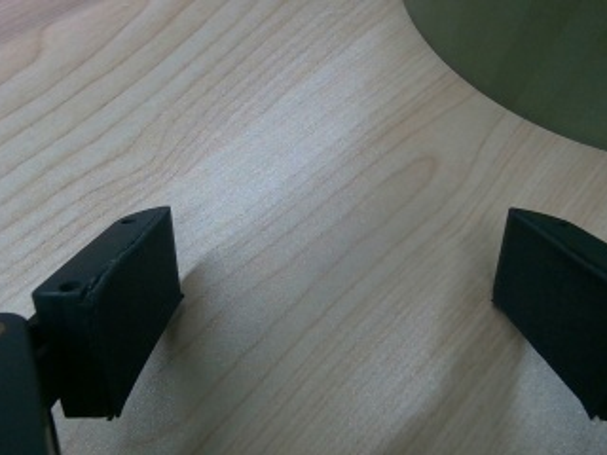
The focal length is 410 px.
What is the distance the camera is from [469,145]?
12.1cm

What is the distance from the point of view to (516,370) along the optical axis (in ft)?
0.30

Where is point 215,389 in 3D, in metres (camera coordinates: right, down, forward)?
(-0.020, 0.036, 0.091)

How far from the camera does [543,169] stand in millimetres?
117

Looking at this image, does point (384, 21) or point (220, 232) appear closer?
point (220, 232)

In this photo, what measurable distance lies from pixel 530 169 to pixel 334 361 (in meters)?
0.08

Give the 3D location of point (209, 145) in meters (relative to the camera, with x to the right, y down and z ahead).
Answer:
(-0.028, -0.024, 0.121)

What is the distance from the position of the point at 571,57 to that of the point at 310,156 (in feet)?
0.24

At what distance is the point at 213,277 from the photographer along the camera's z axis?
0.338 feet

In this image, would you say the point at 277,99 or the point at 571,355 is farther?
the point at 277,99

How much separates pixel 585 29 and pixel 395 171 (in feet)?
0.18

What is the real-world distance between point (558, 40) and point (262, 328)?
10.4 cm

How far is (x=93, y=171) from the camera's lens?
11.7cm

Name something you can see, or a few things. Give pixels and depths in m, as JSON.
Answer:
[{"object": "green bin", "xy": [566, 71], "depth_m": 0.108}]

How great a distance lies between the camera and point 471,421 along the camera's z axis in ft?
0.29

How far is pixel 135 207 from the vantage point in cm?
11.2

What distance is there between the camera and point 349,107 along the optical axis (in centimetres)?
12.7
